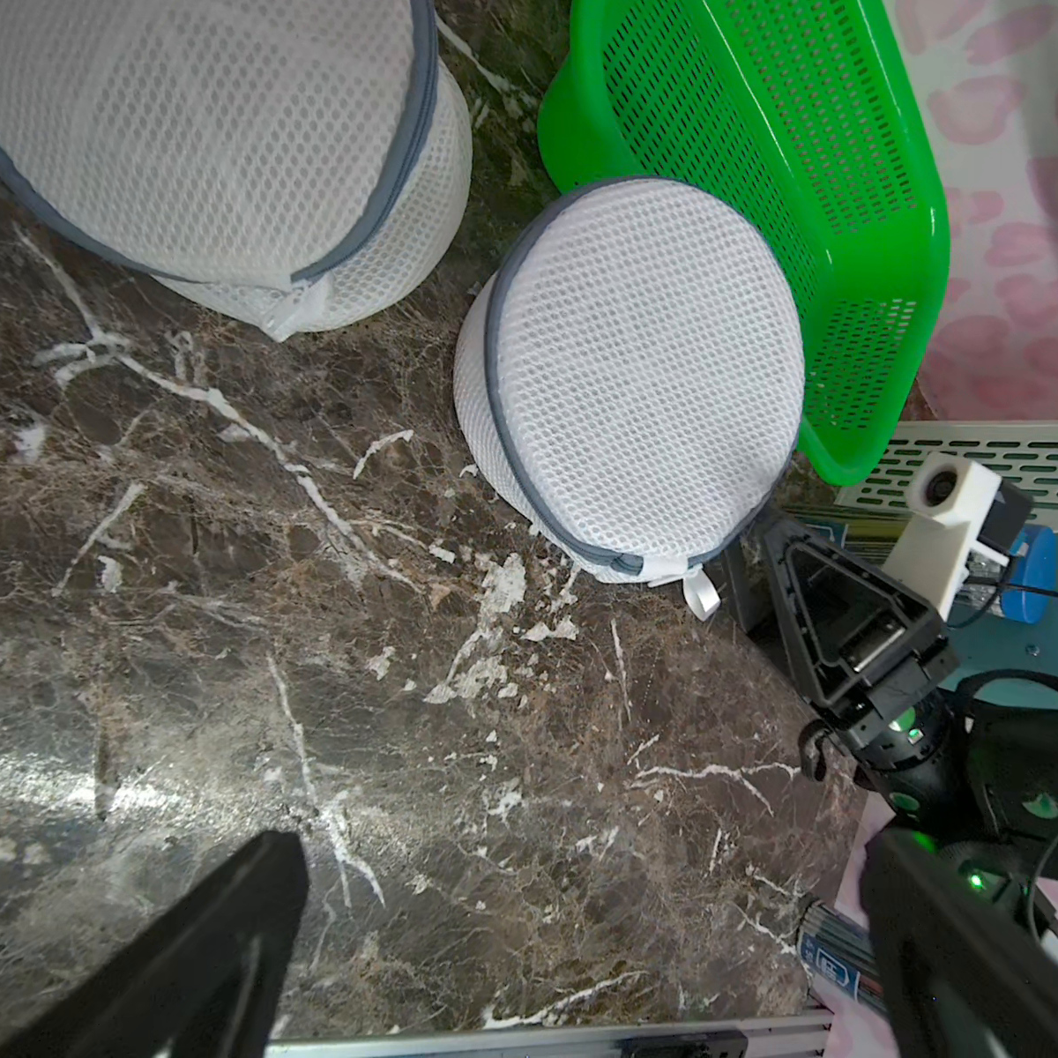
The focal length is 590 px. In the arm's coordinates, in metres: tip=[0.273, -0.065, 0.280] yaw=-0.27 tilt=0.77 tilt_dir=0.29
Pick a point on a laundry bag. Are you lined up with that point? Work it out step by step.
Laundry bag: at (240, 145)
Spot straight below the gripper: (247, 599)
Error right in the image: about -0.014 m
Error up in the image: about 0.159 m
Image right, in the arm's axes = (cos(yaw), sin(yaw)) = (cos(-0.27), sin(-0.27)) = (0.964, -0.267)
Image up, in the arm's axes = (-sin(yaw), cos(yaw)) = (0.267, 0.964)
Move = error right * image right + error up * image up = -0.014 * (0.964, -0.267) + 0.159 * (0.267, 0.964) = (0.029, 0.157) m
Target = tip + move = (0.273, -0.065) + (0.029, 0.157) = (0.302, 0.092) m
Length of the move = sqrt(0.029^2 + 0.157^2) = 0.160 m
Lined up (within 0.02 m)? 0.160 >= 0.02, so no
